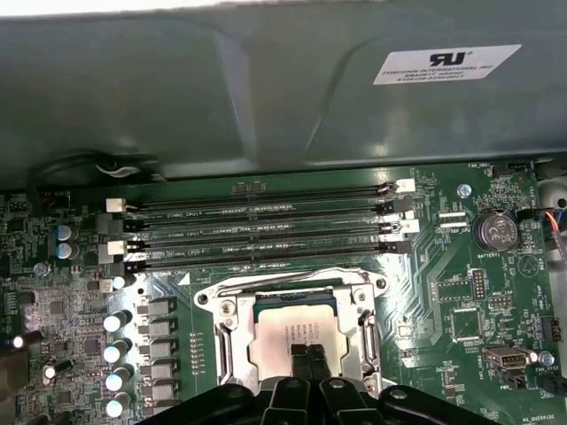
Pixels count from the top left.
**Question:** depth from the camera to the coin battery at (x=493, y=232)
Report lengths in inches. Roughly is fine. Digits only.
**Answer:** 7

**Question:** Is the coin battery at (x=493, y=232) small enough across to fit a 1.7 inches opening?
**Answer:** yes

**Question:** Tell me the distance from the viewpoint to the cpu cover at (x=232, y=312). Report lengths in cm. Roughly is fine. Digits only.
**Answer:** 18

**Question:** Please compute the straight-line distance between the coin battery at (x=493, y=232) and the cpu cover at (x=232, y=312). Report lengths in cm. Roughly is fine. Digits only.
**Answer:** 14

